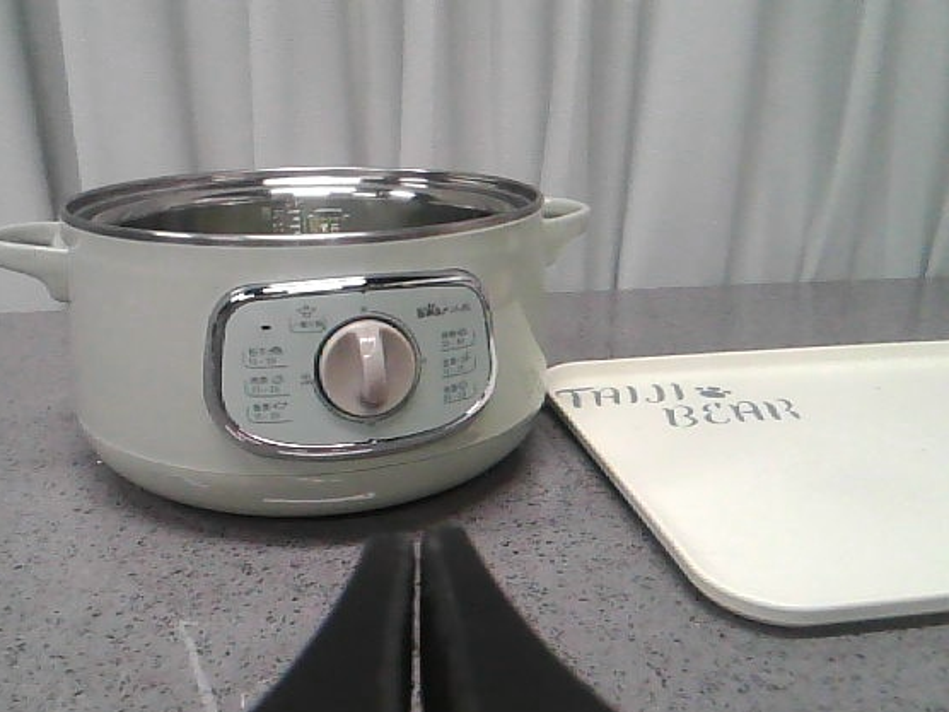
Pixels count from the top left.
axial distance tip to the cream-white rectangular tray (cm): 26.1
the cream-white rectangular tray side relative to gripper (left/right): right
